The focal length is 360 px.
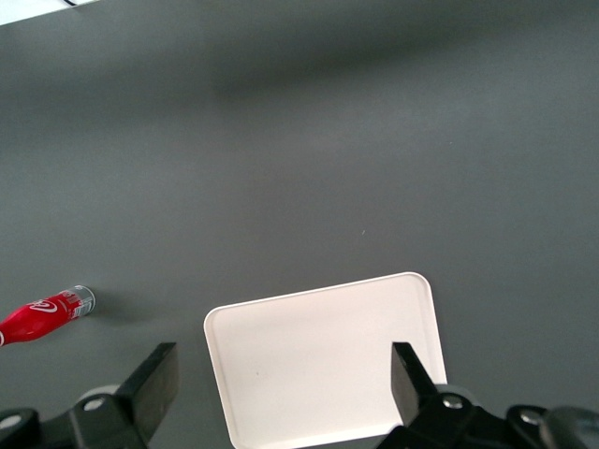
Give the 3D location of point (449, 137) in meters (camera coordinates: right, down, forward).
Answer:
(0.231, -0.139, 0.568)

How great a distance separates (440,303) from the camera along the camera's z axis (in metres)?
0.588

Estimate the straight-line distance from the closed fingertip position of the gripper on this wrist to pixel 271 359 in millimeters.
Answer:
483

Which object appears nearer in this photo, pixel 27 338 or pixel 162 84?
pixel 27 338

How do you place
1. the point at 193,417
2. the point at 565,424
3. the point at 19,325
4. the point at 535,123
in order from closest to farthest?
the point at 565,424 < the point at 19,325 < the point at 535,123 < the point at 193,417

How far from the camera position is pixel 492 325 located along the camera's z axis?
58.7cm

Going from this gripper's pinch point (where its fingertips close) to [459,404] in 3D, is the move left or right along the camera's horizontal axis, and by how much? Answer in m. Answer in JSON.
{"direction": "right", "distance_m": 0.050}

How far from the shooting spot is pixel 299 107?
22.57 inches

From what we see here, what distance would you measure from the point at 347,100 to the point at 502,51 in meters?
0.249

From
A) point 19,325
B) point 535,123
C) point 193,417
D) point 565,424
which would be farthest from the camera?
point 193,417

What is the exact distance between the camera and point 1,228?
60.8cm

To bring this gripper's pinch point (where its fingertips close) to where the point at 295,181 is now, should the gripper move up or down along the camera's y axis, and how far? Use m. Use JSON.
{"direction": "up", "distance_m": 0.123}

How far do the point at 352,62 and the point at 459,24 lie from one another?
0.173 metres

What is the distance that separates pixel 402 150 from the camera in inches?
22.53

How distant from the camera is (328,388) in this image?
1.981 feet

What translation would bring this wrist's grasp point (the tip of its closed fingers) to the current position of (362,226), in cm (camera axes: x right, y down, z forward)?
(10.5, -5.0, 42.9)

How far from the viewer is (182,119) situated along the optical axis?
1.909 ft

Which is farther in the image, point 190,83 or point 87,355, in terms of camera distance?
point 87,355

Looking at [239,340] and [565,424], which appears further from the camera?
[239,340]

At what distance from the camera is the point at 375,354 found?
1.957 feet

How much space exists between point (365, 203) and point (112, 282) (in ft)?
1.458

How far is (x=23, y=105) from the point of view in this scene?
0.590 metres

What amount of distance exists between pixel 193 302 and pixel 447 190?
0.456 m

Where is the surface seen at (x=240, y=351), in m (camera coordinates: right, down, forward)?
(-0.107, 0.212, 0.605)

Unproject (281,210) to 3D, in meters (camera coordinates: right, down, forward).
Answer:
(-0.036, -0.024, 0.587)

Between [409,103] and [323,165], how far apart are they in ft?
0.545

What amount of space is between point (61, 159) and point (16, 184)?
9.0 cm
